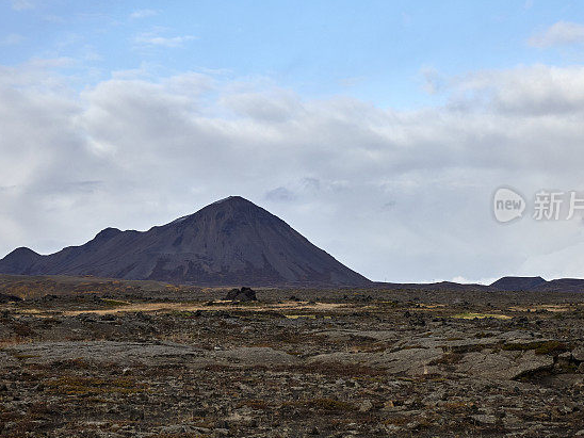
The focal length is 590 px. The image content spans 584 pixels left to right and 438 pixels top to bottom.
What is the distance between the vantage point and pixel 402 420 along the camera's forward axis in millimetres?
21581

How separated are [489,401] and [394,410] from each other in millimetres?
4675

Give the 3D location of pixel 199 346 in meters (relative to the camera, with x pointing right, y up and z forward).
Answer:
(-7.66, -10.67, 49.86)

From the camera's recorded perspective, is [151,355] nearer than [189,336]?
Yes

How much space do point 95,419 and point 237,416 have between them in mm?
5071

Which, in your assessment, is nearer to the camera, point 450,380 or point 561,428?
point 561,428

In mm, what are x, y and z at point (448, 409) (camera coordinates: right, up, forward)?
(6152, -7520, 23419)

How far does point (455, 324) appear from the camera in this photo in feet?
219

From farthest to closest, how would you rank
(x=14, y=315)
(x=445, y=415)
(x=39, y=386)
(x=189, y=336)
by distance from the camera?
(x=14, y=315) → (x=189, y=336) → (x=39, y=386) → (x=445, y=415)

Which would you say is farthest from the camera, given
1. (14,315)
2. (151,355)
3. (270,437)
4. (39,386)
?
(14,315)

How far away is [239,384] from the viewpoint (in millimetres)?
30479

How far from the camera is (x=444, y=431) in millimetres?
20101

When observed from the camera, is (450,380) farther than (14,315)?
No

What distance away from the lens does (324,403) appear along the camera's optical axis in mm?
24422

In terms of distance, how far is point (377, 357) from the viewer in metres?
41.3

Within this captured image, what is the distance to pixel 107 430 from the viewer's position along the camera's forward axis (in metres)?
19.8

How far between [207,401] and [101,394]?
4893 mm

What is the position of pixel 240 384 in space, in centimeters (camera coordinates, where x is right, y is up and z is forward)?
(-262, -843, 3049)

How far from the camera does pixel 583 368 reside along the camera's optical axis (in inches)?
1227

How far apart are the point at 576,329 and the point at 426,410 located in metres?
40.7

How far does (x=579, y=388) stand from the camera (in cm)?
2859

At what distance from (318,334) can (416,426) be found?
134 feet

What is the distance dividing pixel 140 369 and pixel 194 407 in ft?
45.3
